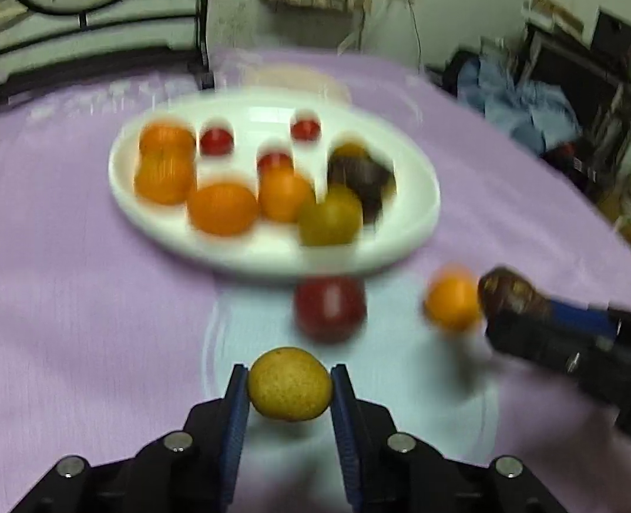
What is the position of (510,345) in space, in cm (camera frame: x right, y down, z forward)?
(7.4, 3.1, 11.8)

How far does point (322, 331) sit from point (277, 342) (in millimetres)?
29

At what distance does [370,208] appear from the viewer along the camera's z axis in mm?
237

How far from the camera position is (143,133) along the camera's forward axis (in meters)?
0.242

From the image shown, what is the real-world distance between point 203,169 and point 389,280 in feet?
0.561

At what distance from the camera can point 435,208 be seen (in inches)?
9.63

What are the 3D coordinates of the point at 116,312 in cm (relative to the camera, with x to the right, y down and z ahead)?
(-10.8, 2.9, 17.3)

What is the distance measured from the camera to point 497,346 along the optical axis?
0.122 meters

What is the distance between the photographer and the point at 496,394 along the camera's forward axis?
18.0cm

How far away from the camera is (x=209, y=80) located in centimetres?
42.9

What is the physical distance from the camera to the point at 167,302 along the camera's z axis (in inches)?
7.29

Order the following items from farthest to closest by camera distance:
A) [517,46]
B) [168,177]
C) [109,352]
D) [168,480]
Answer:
[517,46] → [168,177] → [109,352] → [168,480]

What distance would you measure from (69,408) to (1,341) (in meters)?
0.064

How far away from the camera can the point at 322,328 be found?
166 mm

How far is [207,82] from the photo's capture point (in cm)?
42.8

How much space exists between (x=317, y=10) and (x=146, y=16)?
0.831 meters

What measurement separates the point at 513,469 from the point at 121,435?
15.0 centimetres

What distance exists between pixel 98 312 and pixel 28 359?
49mm

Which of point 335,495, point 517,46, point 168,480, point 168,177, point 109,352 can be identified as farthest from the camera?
point 517,46

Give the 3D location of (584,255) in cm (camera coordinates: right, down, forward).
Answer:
(28.5, -0.7, 30.3)

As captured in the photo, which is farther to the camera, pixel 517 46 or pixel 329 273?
pixel 517 46

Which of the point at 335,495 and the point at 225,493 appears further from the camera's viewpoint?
the point at 335,495

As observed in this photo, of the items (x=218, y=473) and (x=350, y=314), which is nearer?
(x=218, y=473)
